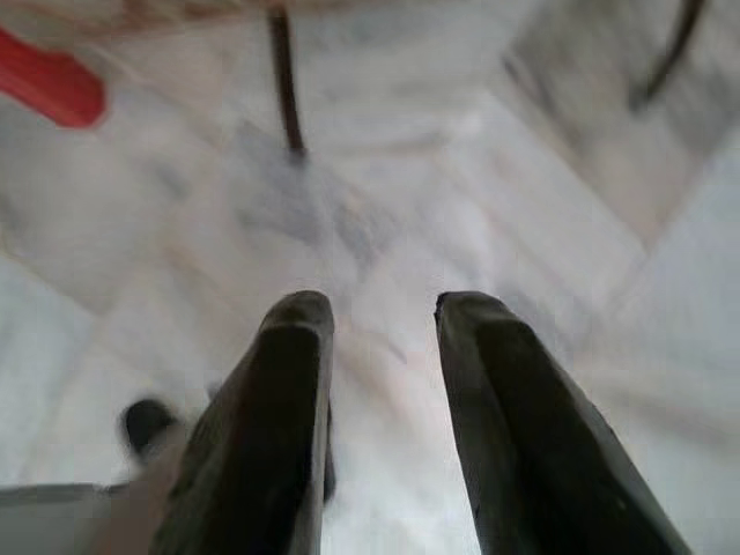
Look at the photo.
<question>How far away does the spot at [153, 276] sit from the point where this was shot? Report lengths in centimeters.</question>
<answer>63.8 centimeters.</answer>
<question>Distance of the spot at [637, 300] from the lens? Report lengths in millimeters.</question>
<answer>627 millimeters.</answer>
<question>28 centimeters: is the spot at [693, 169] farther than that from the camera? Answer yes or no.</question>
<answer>Yes.</answer>
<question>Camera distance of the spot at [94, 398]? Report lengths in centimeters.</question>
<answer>63.3 centimeters.</answer>
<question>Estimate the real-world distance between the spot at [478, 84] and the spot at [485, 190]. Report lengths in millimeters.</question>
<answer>147 millimeters.</answer>
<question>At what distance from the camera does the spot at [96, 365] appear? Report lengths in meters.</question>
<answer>0.634 meters.</answer>
